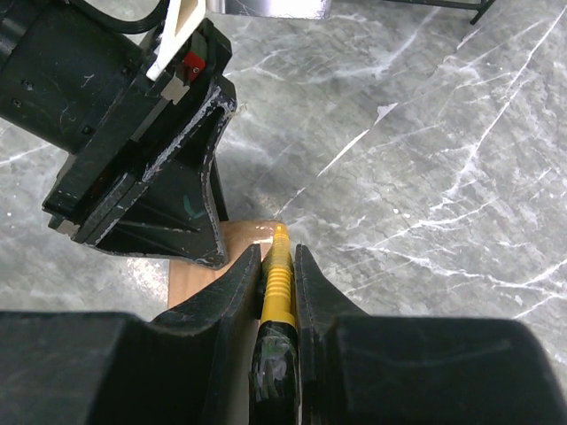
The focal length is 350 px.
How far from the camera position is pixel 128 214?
165 millimetres

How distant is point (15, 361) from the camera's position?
0.104 feet

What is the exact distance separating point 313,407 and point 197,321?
28 mm

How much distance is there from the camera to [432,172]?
1.018ft

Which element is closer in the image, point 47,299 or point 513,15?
point 47,299

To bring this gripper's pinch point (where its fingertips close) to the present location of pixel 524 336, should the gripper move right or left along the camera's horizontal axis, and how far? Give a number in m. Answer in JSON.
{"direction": "right", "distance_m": 0.028}

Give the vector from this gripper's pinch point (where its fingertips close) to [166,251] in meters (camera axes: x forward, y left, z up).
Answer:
(0.043, 0.063, -0.005)

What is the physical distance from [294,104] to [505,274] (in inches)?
9.42

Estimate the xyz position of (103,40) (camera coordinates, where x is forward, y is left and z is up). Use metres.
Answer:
(0.131, 0.071, 0.065)

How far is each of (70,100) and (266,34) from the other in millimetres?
230

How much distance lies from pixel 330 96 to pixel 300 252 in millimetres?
219

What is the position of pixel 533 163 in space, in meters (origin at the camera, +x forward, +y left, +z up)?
(0.316, -0.223, 0.043)

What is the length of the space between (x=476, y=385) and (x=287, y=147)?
28.5 cm

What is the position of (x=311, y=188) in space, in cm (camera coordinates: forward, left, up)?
(30.3, -1.8, 1.9)

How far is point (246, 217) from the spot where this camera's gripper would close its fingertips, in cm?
15.2

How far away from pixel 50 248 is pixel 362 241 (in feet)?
0.859

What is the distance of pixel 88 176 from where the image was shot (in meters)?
0.140

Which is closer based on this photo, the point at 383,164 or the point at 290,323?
the point at 290,323

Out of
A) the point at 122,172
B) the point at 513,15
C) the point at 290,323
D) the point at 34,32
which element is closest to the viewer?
the point at 290,323

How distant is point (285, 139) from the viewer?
307 millimetres

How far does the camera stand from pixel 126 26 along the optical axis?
0.137 metres

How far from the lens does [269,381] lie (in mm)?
79

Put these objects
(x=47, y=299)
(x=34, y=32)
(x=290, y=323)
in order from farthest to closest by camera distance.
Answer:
(x=47, y=299)
(x=34, y=32)
(x=290, y=323)

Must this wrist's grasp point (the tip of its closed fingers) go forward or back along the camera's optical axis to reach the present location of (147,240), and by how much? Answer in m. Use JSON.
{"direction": "forward", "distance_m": 0.036}

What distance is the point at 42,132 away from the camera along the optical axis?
0.137 m

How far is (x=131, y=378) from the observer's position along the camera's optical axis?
36 millimetres

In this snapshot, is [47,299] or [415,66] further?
[415,66]
